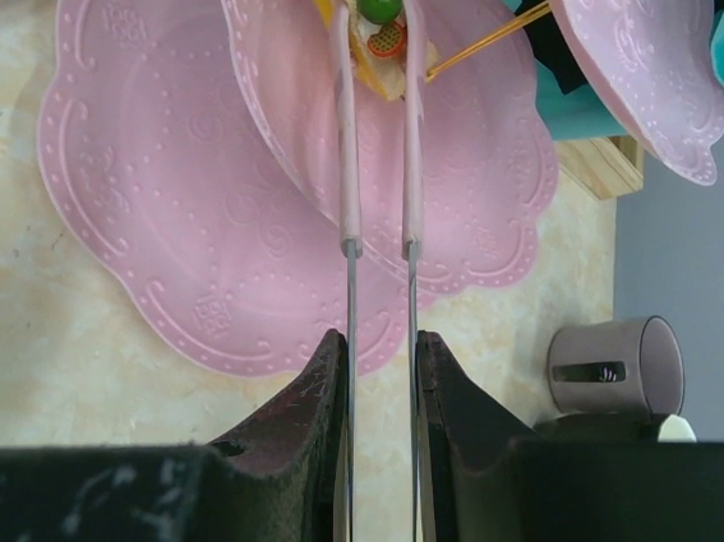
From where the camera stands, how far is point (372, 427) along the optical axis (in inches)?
13.61

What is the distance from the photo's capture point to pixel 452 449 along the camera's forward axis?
70 millimetres

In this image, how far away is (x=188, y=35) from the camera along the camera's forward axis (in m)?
0.299

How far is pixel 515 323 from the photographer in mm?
458

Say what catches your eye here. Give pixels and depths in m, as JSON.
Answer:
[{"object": "green ball", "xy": [376, 5], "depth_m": 0.176}]

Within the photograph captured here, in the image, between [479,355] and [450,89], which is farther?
[479,355]

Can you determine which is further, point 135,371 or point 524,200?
point 524,200

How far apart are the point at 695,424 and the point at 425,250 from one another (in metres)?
0.467

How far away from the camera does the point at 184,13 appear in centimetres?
29.7

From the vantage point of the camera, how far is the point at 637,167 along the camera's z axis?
551 millimetres

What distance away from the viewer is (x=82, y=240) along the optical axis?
0.237 metres

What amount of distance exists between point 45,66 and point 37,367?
134mm

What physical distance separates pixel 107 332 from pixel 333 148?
13.6 centimetres

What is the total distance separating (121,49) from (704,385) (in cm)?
58.6

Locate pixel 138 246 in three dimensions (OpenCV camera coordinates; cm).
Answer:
(-10.3, -1.1, 26.4)

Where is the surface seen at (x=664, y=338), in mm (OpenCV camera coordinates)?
(258, 58, 450)

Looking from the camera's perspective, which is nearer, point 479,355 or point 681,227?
point 479,355

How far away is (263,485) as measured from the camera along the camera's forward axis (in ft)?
0.144
